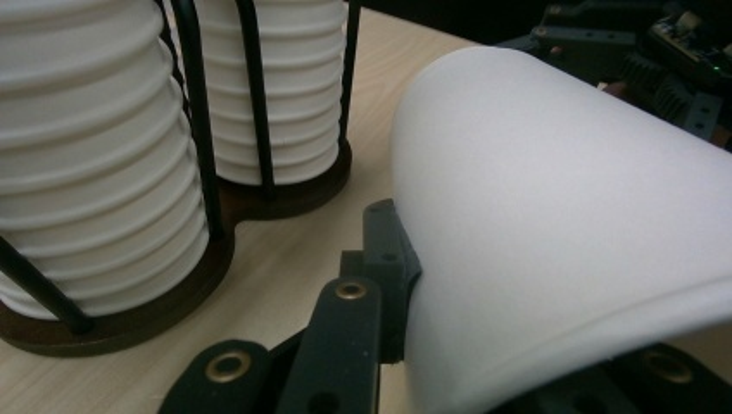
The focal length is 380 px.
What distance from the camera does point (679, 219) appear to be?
0.178ft

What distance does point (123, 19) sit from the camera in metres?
0.10

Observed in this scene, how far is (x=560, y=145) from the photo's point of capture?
72mm

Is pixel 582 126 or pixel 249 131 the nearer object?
pixel 582 126

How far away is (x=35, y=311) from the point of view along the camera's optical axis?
0.14 meters

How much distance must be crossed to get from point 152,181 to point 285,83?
7.5 centimetres

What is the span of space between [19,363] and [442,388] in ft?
0.57

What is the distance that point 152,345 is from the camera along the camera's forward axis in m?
0.16

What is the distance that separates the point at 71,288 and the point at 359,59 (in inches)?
12.98

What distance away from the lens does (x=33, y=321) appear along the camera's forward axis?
147mm

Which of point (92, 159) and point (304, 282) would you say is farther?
point (304, 282)

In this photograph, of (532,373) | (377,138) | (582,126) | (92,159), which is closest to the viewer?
(532,373)

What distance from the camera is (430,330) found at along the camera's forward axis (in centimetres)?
7.2

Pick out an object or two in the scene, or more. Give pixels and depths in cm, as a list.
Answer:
- cup [560,233]: 6.0 cm

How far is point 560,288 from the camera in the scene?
0.06 meters

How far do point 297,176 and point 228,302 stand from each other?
7.6 cm

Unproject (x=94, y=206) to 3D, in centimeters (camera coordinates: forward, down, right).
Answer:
(11.7, 0.0, -8.5)

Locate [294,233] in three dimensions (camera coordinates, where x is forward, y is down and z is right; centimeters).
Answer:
(21.1, 1.5, -3.9)
